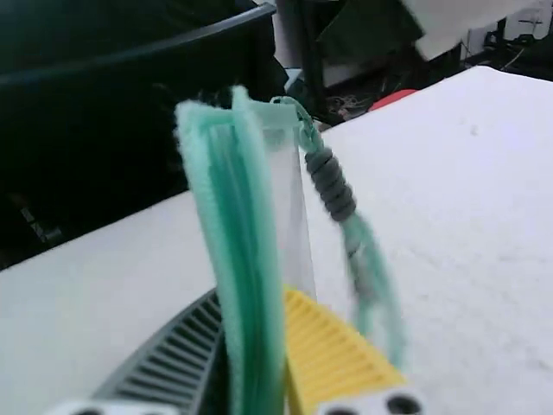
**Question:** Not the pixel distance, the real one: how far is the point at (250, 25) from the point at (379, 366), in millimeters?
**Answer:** 580

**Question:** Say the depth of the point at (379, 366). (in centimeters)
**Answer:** 9

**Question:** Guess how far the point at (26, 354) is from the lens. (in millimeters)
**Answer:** 347

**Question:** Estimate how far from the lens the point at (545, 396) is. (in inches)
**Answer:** 10

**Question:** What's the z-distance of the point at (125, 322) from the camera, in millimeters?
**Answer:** 358

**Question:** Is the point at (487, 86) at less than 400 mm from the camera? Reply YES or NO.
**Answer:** NO.

